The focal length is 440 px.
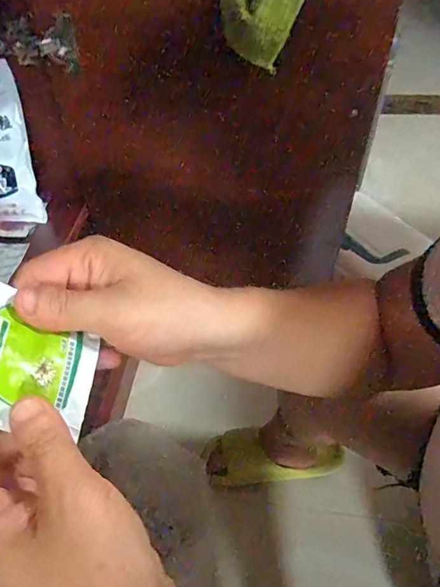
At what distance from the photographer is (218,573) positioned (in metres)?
0.669

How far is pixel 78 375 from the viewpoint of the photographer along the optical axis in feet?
0.700

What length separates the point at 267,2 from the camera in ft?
1.547

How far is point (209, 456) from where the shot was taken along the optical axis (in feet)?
2.517

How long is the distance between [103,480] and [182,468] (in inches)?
24.63

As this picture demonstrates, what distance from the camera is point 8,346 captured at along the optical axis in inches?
7.63

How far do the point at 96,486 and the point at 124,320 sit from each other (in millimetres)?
78

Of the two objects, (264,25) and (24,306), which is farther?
(264,25)

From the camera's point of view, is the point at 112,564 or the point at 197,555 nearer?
the point at 112,564

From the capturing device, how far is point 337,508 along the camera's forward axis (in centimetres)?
77.3

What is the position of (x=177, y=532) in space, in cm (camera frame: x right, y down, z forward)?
(-7.5, 40.9, 69.6)

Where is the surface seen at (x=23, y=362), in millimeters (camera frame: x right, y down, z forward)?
(-92, 34, 195)

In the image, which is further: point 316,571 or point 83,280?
point 316,571

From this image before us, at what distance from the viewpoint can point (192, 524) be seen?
711 mm

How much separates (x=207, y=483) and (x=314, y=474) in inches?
7.77

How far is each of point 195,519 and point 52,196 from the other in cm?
58.3

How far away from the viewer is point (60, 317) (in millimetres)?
206

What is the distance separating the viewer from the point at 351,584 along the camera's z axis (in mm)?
707

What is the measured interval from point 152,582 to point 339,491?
2.350 feet

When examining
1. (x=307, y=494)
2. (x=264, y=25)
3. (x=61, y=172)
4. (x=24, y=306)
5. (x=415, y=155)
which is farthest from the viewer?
(x=415, y=155)

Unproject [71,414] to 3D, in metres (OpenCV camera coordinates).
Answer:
(-0.073, 0.060, 0.203)

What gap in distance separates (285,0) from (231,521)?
0.744 meters

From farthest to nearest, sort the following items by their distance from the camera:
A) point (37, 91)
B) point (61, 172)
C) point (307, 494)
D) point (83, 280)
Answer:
point (307, 494)
point (61, 172)
point (37, 91)
point (83, 280)
